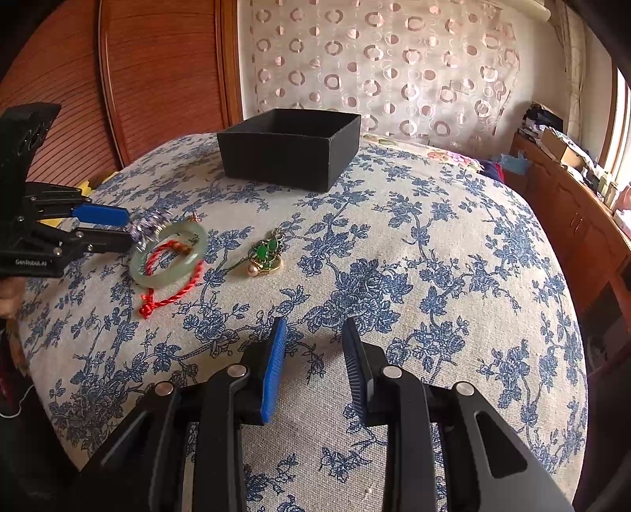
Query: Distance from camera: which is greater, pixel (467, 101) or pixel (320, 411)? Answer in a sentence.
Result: Pixel (467, 101) lies farther out.
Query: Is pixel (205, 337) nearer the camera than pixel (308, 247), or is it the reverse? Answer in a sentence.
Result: Pixel (205, 337) is closer.
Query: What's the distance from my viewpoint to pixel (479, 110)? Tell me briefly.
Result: Around 129.7 cm.
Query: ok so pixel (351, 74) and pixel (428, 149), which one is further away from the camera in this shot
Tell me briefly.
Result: Probably pixel (351, 74).
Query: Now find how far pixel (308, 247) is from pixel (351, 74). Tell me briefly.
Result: Approximately 205.8 cm.
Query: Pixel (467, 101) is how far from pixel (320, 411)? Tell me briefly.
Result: About 218.2 cm.
